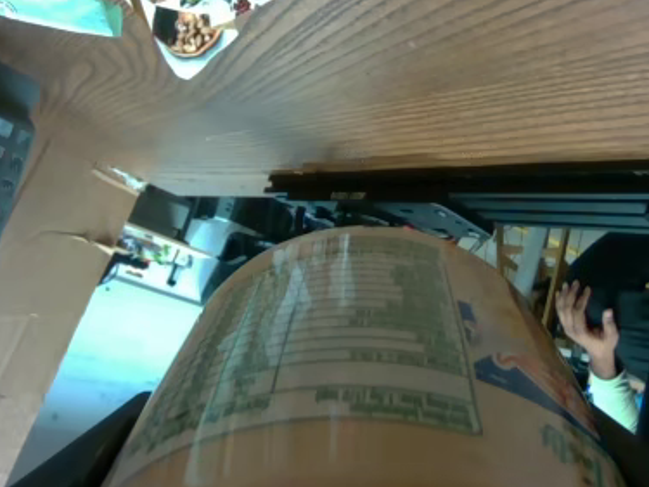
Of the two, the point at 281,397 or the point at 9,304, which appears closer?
the point at 281,397

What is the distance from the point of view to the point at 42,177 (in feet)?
2.727

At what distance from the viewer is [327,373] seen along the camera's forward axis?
0.211 feet

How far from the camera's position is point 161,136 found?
1.896ft

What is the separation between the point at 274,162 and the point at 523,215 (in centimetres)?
24.3

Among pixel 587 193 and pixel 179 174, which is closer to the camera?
pixel 587 193

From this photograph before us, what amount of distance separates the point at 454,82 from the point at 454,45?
0.031 metres

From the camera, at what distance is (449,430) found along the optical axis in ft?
0.191

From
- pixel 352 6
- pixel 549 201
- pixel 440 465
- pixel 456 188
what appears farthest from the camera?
pixel 456 188

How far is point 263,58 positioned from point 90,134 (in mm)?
451

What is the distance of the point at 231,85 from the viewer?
37.1 cm

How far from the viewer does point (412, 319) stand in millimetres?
72

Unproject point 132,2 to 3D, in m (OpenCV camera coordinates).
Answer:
(-0.091, -0.115, 0.268)

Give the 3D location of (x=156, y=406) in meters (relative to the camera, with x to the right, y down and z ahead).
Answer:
(-0.021, 0.020, 0.073)

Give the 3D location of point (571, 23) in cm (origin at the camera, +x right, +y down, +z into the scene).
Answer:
(8.8, -7.8, 19.0)

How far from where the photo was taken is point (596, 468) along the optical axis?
0.209 feet

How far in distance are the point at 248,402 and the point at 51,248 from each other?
0.930 metres

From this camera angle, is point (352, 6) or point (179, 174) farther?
point (179, 174)

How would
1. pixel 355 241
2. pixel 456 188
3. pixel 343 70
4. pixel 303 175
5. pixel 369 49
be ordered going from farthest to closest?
pixel 303 175 > pixel 456 188 > pixel 343 70 > pixel 369 49 > pixel 355 241

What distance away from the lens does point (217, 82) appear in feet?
1.222

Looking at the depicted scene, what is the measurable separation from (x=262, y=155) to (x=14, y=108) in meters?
0.247

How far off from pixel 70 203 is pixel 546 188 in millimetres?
779

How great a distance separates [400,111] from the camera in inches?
12.41
